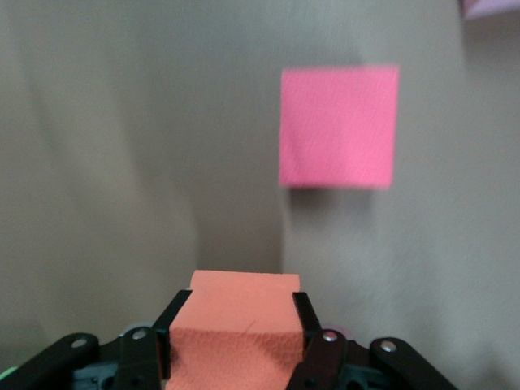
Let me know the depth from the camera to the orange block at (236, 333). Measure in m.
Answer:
~0.120 meters
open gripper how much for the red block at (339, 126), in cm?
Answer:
~5.9 centimeters
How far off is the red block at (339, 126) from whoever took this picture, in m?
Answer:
~0.163 meters
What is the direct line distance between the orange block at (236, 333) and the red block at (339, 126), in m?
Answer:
~0.111 meters
